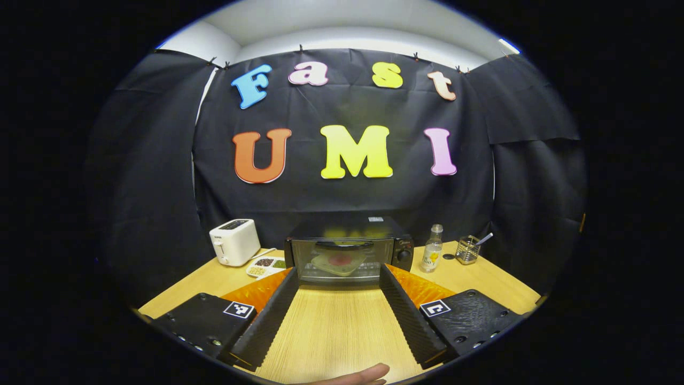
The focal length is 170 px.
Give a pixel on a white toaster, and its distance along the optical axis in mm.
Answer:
[234, 248], 477 mm

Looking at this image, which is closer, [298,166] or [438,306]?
[438,306]

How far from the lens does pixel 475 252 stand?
427mm

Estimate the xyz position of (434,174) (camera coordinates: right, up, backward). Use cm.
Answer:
(46.8, 12.4, -75.1)

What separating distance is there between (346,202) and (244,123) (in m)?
0.698

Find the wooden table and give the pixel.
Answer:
(332, 331)

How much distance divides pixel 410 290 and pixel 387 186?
70.3cm

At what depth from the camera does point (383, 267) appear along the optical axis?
5.46 inches

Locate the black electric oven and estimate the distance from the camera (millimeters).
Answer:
(350, 248), 394 millimeters

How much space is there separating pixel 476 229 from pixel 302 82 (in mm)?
1401

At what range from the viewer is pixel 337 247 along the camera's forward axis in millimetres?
393

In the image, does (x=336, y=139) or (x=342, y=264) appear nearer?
(x=342, y=264)

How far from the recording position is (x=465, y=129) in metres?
0.734

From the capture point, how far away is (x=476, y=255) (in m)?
0.426

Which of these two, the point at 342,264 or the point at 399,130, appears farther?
the point at 399,130

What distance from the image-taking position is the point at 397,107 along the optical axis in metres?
0.748

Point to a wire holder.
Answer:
(469, 249)

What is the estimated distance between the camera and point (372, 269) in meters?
0.415

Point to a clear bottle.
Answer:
(432, 255)

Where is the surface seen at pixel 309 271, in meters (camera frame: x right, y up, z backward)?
(-0.083, -0.237, -0.423)

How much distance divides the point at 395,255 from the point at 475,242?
37.7 cm

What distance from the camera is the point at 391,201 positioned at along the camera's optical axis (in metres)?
0.768
